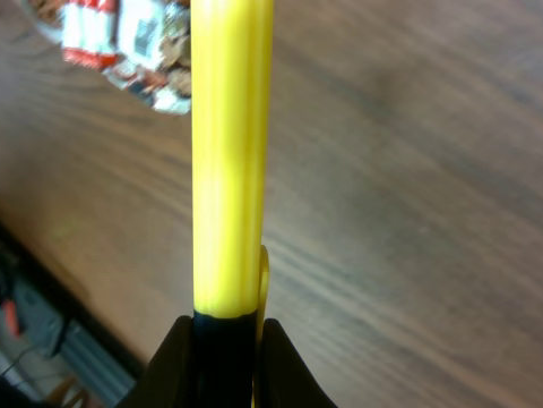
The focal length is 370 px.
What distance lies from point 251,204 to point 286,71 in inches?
6.53

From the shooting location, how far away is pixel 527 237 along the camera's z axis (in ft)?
0.625

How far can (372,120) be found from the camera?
0.667ft

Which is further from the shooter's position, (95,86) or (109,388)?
(109,388)

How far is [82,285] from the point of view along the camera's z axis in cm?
33.4

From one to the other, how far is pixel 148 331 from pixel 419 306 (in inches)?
8.64

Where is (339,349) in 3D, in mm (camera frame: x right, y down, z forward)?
(44, 95, 245)

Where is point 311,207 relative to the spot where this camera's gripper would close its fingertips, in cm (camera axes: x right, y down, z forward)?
(3.4, -3.2, 13.4)

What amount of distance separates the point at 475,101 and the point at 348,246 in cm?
9.9

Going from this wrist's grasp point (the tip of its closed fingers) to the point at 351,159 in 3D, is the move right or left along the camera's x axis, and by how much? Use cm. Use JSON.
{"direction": "right", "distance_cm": 5.4}

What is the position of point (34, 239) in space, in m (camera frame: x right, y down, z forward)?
(-0.241, 0.036, 0.349)

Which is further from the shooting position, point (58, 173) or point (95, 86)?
point (58, 173)

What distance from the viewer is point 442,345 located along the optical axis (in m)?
0.219

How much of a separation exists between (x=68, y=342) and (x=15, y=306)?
7.2cm

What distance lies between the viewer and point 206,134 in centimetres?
6.3

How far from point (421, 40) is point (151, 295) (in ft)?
0.855

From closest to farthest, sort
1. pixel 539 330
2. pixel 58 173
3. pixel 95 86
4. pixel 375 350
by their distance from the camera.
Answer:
pixel 539 330 → pixel 375 350 → pixel 95 86 → pixel 58 173

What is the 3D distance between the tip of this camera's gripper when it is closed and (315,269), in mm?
148

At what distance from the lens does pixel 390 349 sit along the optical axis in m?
0.231

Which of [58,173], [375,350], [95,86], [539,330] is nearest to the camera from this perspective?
[539,330]

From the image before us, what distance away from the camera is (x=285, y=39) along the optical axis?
0.210 meters

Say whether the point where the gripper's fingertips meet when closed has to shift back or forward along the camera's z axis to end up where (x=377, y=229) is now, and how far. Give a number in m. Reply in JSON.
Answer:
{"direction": "forward", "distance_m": 0.122}

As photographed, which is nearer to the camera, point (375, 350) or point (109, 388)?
point (375, 350)

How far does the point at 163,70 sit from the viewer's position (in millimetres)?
219

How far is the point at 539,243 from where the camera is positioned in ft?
0.622

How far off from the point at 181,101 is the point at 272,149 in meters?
0.067

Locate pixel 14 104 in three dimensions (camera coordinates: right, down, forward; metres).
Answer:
(-0.238, -0.092, 0.314)
